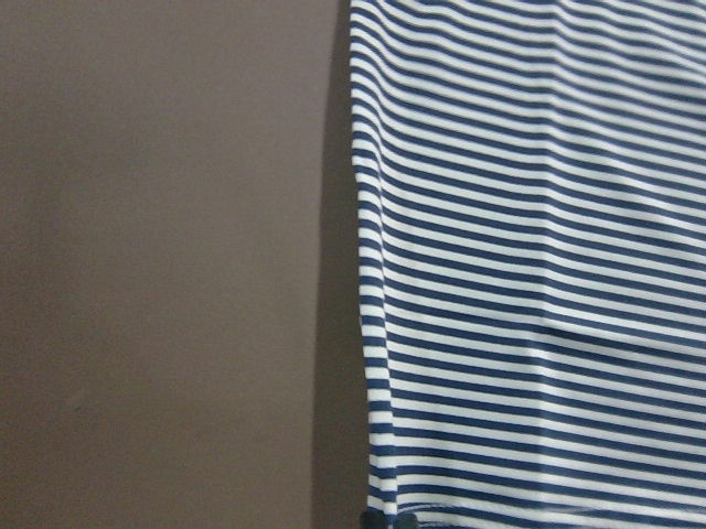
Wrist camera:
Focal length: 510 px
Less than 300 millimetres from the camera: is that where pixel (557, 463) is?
Yes

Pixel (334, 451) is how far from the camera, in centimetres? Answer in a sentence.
Looking through the camera, pixel (334, 451) is about 18.4 centimetres away.

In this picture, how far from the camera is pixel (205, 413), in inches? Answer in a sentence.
The camera sees pixel (205, 413) at a depth of 7.1 inches.

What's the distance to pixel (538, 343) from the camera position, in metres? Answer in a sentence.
Measured from the camera, pixel (538, 343) is 0.204 metres away.

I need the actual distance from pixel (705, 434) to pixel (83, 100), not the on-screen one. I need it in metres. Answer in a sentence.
The vector from pixel (705, 434) to pixel (83, 100) has a length of 0.275 metres.

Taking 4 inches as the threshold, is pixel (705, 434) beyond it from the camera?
Yes

